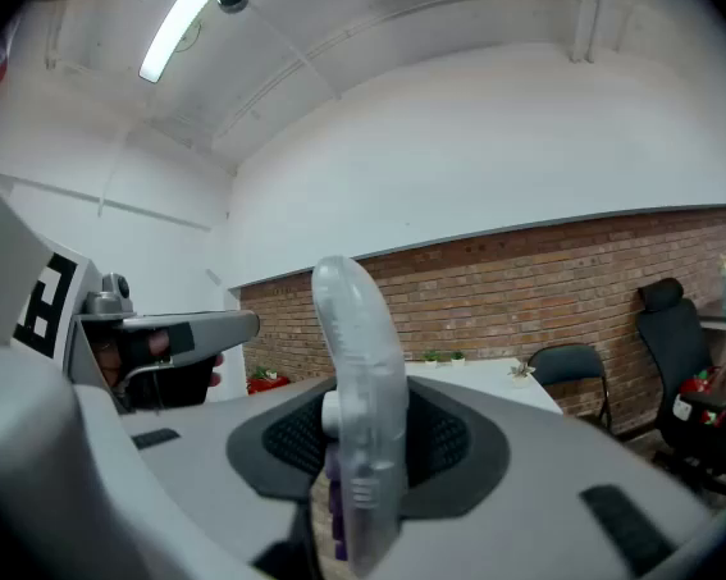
the point at <265, 261> depth from viewpoint (cm) = 156
distance from camera to the point at <397, 260> (cm) = 118
d(the point at <283, 307>, the point at <397, 260>) (cm) = 109
range the point at <265, 261> to the point at <240, 273> (cm) = 46
